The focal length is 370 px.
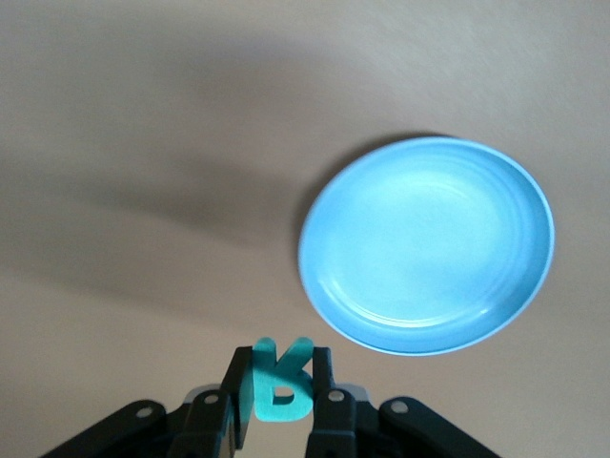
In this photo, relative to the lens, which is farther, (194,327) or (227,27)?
(194,327)

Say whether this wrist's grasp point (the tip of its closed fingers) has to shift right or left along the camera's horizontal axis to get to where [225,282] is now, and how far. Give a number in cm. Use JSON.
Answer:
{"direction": "left", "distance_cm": 6.5}

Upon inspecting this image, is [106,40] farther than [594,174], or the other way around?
[594,174]

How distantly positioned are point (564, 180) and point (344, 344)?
0.239 m

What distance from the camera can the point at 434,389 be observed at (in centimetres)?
38.7

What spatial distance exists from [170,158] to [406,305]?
0.785 ft

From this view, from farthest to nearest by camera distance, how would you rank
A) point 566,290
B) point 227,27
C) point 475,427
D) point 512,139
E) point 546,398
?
point 475,427
point 546,398
point 566,290
point 512,139
point 227,27

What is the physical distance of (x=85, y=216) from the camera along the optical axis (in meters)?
0.321

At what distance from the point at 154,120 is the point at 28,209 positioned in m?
0.150

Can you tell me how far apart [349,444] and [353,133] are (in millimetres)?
229

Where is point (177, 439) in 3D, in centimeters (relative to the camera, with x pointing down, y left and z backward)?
(5.2, 3.2, -9.1)

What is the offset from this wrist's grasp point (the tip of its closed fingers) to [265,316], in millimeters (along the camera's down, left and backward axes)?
(23, 29, -194)

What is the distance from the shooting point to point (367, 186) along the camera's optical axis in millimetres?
287

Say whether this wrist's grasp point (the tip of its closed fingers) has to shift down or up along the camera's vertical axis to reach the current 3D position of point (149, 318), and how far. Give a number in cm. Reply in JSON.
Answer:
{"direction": "down", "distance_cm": 2.8}

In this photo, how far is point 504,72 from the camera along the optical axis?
0.255 metres

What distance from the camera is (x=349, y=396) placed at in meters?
0.116

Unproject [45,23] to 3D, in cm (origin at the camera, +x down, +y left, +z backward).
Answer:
(-14.6, 18.4, -25.8)

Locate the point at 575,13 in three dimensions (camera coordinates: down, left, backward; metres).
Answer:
(-0.141, -0.174, -0.238)

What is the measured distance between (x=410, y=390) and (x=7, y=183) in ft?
1.408

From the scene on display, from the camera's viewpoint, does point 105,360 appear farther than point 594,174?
Yes

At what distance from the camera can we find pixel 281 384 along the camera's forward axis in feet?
0.483

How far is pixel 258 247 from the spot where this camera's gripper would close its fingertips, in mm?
170

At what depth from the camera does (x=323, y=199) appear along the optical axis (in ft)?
0.916

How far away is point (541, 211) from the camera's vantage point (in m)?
0.273

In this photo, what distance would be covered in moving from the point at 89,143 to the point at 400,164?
246 millimetres

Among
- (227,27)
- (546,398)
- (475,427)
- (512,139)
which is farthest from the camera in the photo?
(475,427)

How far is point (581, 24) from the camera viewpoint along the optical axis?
0.789 ft
